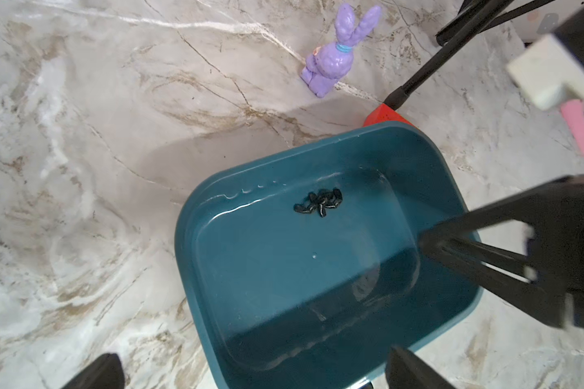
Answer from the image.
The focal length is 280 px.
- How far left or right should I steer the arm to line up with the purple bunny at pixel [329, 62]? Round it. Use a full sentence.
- Taken left-right from the claw, the purple bunny at pixel [329, 62] is located 7 centimetres right.
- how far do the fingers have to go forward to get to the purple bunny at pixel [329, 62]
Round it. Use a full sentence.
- The axial distance from the jaws to the purple bunny at pixel [329, 62] is 23 centimetres.
